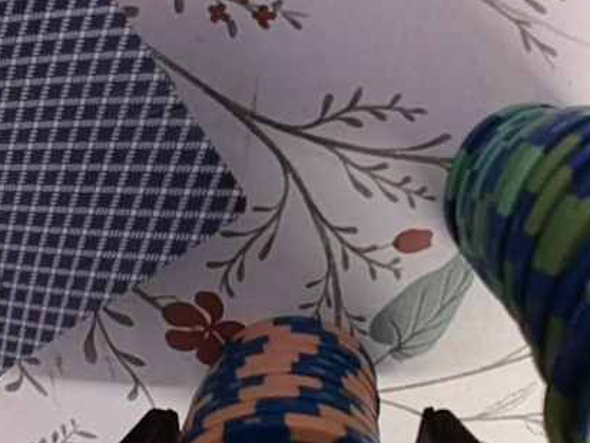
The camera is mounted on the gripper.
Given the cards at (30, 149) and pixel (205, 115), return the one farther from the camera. pixel (205, 115)
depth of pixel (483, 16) 88 millimeters
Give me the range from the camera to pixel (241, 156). 94 millimeters
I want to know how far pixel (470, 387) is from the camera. 113 millimeters
